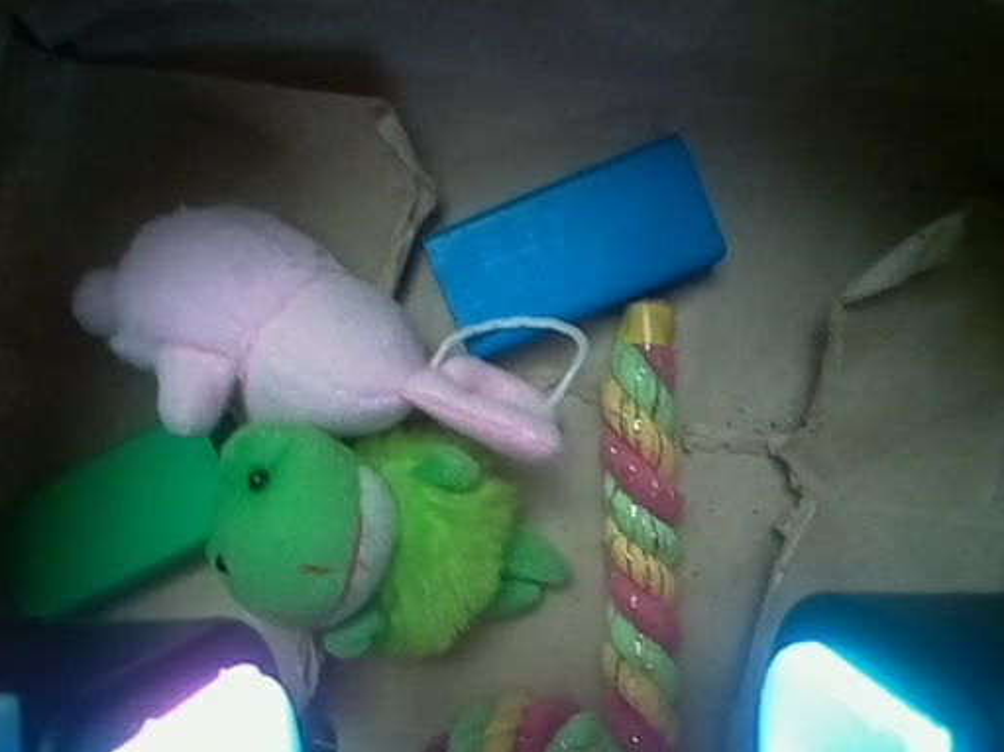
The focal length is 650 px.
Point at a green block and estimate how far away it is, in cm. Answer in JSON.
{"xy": [101, 533], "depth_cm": 15.7}
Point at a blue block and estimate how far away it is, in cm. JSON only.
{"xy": [572, 246], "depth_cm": 15.5}
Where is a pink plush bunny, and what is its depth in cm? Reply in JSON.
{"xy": [287, 342], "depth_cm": 12.8}
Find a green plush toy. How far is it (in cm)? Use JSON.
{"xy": [368, 540], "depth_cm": 12.6}
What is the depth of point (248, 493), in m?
0.122
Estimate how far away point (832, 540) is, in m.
0.168
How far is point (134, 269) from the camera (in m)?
0.130
